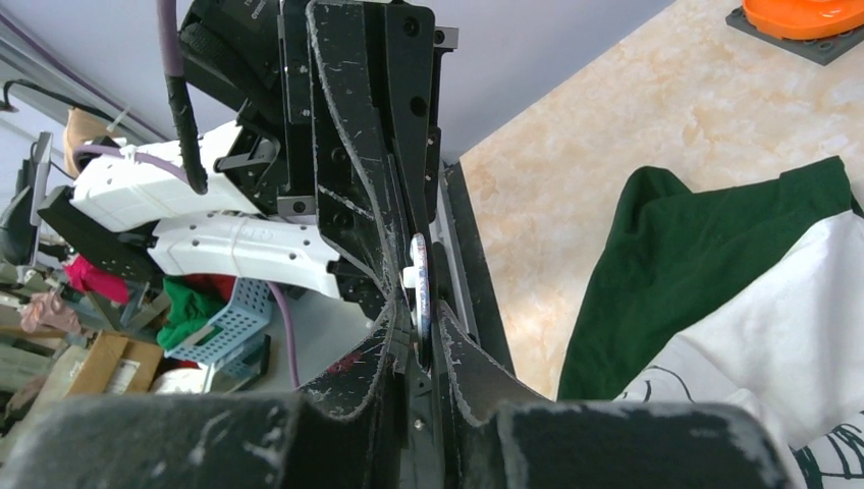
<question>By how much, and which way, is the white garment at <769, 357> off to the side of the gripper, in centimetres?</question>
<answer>right 22.8 cm</answer>
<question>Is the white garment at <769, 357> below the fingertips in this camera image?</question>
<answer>yes</answer>
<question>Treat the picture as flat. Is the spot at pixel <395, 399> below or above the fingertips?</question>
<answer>below</answer>
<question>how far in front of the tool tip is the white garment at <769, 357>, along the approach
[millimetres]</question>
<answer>50 mm</answer>
